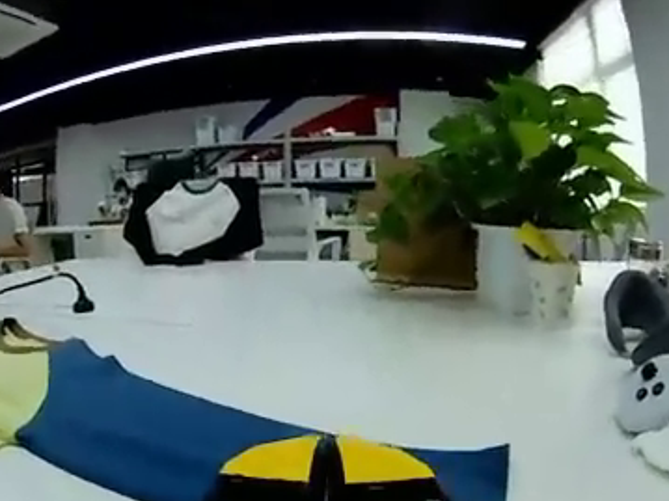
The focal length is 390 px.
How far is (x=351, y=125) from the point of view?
5.186m

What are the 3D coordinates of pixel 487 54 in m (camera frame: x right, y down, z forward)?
(1.857, -2.380, 4.097)

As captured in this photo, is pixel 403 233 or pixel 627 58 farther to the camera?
pixel 627 58

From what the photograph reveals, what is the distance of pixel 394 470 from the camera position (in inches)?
3.24

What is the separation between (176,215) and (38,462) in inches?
42.76

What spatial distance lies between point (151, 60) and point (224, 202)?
11.512 ft

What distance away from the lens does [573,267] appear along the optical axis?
444mm

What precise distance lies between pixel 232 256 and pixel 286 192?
4.393ft

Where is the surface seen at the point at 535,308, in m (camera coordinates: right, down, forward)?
(0.269, 0.076, 0.473)

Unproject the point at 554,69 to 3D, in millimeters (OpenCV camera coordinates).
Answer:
(2186, -1805, 3167)

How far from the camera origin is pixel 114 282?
0.761m

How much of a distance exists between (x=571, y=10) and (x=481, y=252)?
11.316 feet

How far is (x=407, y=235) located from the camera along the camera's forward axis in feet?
2.086

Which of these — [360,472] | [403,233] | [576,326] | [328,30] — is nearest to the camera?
[360,472]

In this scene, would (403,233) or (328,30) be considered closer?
(403,233)

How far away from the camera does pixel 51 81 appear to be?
3610mm

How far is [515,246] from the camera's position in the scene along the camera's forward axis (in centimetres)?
50.6

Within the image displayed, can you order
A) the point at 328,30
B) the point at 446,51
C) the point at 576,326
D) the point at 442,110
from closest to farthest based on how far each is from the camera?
the point at 576,326 → the point at 328,30 → the point at 446,51 → the point at 442,110

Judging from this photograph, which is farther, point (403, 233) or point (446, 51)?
point (446, 51)

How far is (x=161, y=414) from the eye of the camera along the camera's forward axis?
0.850ft

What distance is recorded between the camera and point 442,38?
3.369m

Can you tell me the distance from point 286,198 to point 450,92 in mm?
3706

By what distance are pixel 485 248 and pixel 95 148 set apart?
652.7 centimetres
